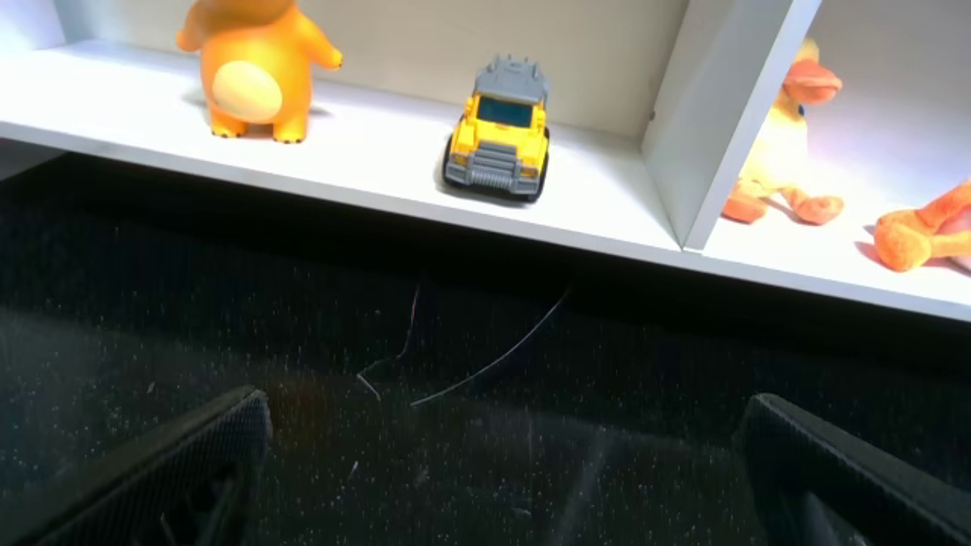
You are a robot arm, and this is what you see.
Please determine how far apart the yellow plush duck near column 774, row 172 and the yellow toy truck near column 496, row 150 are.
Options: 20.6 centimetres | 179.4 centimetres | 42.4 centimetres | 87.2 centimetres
20.6 centimetres
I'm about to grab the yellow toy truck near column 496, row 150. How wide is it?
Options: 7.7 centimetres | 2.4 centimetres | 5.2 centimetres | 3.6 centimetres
5.2 centimetres
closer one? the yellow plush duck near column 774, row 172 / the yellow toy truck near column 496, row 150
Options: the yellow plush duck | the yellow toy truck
the yellow toy truck
